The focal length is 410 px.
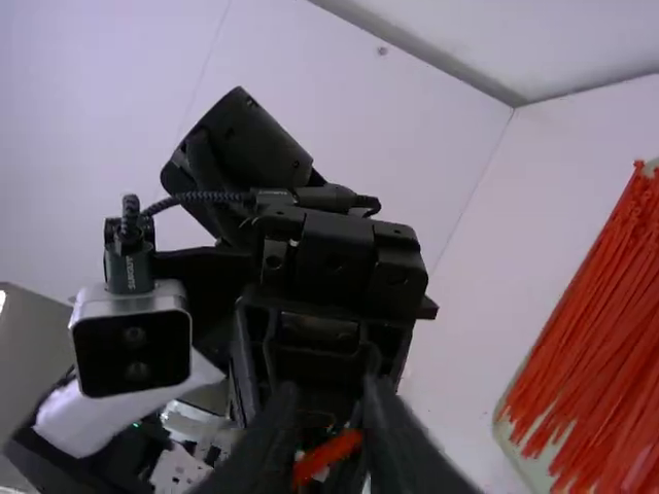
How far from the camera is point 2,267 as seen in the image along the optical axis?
84.3cm

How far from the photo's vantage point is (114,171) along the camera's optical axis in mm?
810

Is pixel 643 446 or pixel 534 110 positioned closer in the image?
pixel 643 446

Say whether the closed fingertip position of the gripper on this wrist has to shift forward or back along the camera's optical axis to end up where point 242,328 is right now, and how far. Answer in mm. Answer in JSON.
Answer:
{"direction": "forward", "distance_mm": 43}

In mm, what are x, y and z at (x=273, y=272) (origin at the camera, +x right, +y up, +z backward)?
(-22, -8, -158)

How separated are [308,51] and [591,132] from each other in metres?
0.518

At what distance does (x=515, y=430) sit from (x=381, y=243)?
0.438 meters

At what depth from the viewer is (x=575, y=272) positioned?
493 millimetres

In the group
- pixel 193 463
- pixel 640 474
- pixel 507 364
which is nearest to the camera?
pixel 640 474

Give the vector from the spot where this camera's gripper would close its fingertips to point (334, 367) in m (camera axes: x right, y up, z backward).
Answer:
(0.001, -0.007, -0.049)

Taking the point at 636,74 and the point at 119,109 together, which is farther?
the point at 119,109

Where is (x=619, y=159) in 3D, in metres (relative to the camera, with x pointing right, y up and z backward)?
(0.362, 0.116, -0.501)

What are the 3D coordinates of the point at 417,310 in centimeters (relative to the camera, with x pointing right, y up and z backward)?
(3.2, -2.2, -15.1)

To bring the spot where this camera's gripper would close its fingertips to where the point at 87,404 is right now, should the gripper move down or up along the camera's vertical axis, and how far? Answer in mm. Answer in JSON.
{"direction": "down", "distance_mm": 84}

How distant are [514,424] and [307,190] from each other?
1.400 ft

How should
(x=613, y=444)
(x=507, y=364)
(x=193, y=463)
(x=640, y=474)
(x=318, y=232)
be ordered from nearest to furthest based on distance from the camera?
(x=318, y=232), (x=640, y=474), (x=613, y=444), (x=193, y=463), (x=507, y=364)

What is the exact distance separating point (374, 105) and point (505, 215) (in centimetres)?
33.7

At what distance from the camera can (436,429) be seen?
63.5 cm

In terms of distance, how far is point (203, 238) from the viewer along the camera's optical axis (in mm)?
846

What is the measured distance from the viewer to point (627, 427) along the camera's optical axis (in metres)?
0.351

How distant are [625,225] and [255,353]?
464 mm

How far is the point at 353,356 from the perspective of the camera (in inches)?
5.67

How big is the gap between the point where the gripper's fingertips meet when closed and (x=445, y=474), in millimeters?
43

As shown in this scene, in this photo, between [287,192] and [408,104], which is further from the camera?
[408,104]

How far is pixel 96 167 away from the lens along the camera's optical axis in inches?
31.74

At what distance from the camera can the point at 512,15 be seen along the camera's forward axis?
573 mm
